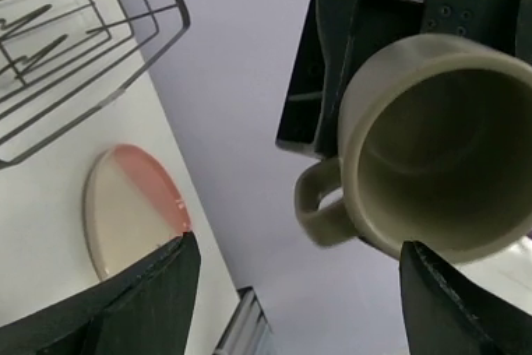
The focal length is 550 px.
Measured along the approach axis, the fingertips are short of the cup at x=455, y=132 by 0.05 meters.
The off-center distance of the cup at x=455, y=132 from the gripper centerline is 0.05 meters right.
